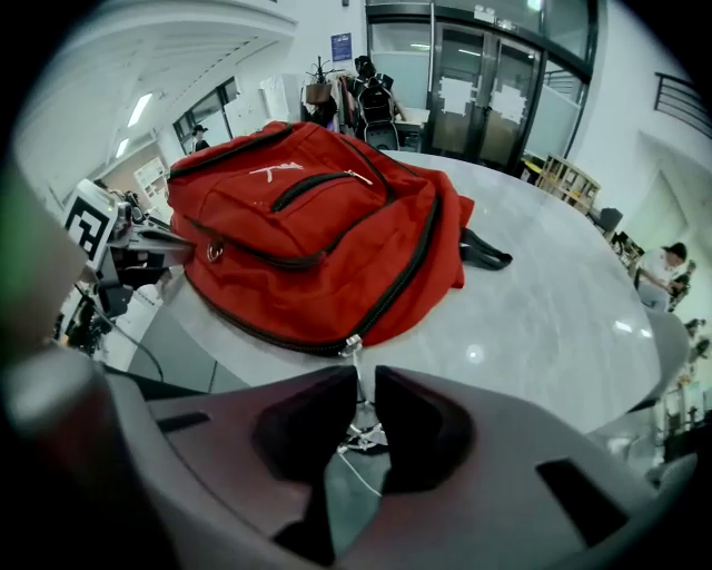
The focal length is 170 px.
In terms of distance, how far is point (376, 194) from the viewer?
225 mm

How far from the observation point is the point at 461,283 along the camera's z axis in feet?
0.554

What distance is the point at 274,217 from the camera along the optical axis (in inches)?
5.77

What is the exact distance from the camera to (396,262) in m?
0.162

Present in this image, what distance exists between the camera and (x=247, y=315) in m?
0.149

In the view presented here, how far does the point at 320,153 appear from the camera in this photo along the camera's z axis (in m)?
0.211

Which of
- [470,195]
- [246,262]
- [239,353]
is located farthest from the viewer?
[470,195]

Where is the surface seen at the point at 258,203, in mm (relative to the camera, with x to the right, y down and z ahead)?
(-110, -85, 150)

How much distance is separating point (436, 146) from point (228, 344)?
3401mm

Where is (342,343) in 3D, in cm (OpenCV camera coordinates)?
(-1.8, 5.1, 13.8)

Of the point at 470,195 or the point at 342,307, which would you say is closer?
the point at 342,307

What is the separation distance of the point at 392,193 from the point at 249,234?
7.68 inches

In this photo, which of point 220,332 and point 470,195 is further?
point 470,195

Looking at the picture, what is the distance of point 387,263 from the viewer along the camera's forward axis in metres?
0.160

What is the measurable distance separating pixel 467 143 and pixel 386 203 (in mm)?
3246

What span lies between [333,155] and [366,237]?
0.165 m

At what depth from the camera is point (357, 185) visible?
20.6 cm

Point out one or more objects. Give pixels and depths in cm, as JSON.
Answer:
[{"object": "red bag", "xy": [317, 223], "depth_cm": 16.3}]
